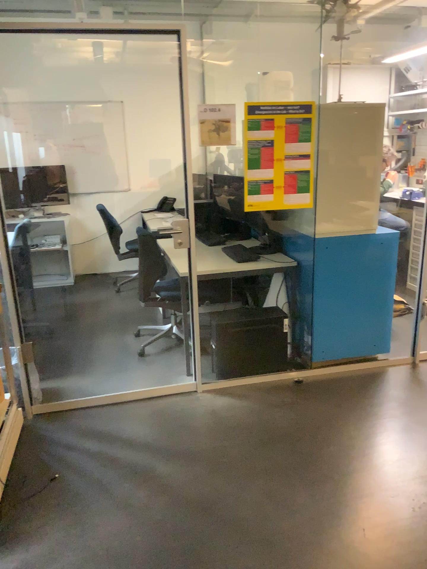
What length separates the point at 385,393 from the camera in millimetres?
2869

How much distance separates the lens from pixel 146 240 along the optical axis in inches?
136

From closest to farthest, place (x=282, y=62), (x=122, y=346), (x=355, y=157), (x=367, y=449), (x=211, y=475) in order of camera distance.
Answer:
(x=211, y=475) < (x=367, y=449) < (x=282, y=62) < (x=355, y=157) < (x=122, y=346)

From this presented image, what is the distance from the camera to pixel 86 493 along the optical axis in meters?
2.13

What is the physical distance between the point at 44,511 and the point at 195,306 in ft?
4.46

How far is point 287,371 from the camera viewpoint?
10.2 feet

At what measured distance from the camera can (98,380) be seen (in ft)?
10.4

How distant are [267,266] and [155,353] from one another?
1078mm

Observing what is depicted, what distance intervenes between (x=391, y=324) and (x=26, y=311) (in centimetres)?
313

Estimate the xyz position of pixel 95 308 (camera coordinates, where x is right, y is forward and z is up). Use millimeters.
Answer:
(-1140, 4602, -299)

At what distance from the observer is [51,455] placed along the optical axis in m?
2.39

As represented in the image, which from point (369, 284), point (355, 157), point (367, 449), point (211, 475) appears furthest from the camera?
point (369, 284)

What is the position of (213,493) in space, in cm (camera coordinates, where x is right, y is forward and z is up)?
(0, 210, -96)

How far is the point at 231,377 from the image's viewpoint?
122 inches

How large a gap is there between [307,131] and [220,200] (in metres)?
0.64

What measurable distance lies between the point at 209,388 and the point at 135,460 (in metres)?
0.78

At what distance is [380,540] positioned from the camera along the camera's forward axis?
1831 mm

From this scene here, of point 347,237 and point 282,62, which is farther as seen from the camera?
point 347,237

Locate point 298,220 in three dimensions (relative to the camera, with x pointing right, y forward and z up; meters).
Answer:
(0.56, 3.08, 0.38)

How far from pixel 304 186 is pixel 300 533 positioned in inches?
72.1

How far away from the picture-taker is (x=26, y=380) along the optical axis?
2.72m

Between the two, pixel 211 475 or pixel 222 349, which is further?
pixel 222 349

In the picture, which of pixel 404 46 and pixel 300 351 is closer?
pixel 404 46
